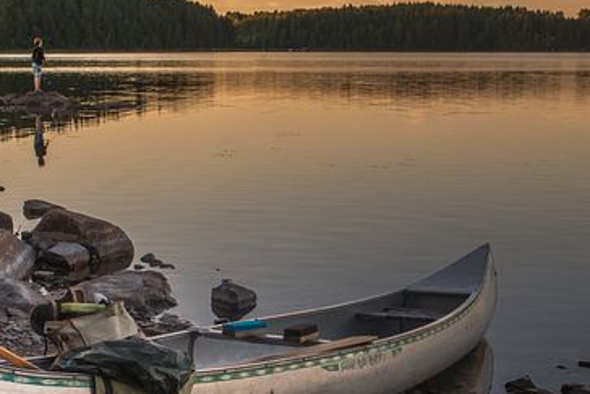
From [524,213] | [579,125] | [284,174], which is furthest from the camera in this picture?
[579,125]

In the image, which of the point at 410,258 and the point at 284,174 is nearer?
the point at 410,258

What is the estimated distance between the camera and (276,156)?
120 feet

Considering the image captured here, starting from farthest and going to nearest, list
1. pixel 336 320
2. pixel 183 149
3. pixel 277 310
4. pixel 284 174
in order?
1. pixel 183 149
2. pixel 284 174
3. pixel 277 310
4. pixel 336 320

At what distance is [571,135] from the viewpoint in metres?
44.9

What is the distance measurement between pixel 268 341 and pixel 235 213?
1382cm

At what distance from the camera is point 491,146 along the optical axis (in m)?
40.3

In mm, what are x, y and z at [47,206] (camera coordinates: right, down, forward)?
(-6197, 246, 23784)

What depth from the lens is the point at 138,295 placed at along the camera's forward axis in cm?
1557

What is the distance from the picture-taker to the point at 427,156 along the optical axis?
121ft

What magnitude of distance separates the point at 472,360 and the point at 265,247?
7.98 m

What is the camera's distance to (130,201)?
2672 cm

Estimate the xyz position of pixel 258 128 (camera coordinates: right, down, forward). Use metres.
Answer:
(-1.83, -3.39, 47.69)

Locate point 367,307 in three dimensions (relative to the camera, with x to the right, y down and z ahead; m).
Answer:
(0.98, 1.51, 13.34)

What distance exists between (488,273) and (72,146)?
27.4 metres

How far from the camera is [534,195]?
28.5 metres

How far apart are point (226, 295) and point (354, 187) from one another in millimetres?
14044

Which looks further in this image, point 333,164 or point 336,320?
point 333,164

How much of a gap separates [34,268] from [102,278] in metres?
2.01

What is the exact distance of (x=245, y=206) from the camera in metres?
25.9

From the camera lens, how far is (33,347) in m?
12.5

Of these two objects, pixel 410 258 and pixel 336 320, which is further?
pixel 410 258

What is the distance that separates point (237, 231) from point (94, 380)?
1453 cm
